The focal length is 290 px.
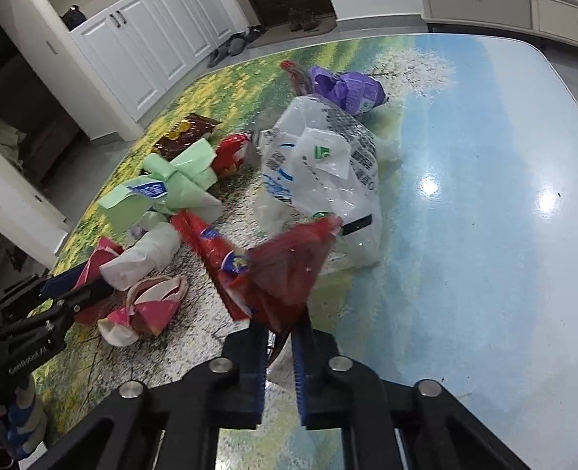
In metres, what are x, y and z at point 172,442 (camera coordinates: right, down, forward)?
(-0.025, 0.046, 0.048)

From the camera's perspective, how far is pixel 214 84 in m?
0.42

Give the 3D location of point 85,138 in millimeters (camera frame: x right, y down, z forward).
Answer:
(-2281, -1097, 2557)

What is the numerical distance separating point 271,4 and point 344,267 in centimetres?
287.9

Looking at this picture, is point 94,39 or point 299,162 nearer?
point 299,162

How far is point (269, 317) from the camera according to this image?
0.323ft

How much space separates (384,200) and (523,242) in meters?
0.09

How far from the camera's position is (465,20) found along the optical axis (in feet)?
3.24

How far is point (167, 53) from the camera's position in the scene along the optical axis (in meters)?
1.72

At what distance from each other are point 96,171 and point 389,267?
2184 millimetres

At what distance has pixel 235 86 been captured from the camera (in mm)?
373

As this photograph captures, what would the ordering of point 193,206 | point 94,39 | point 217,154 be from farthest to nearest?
point 94,39, point 217,154, point 193,206

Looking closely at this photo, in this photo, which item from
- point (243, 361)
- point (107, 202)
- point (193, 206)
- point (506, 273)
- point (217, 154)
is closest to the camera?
point (243, 361)

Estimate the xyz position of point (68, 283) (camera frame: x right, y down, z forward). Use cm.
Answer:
(-18.8, 4.2, 19.4)

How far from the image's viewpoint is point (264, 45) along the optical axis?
197.2 centimetres

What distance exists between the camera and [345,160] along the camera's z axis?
14.0 cm

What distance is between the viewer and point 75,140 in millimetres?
2556

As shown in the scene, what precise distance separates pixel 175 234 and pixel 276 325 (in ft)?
0.43

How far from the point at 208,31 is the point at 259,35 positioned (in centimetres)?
47.1

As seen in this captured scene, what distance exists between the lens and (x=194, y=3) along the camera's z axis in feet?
5.75

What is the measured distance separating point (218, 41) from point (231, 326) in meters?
2.69

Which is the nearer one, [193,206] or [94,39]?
[193,206]

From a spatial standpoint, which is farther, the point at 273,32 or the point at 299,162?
the point at 273,32
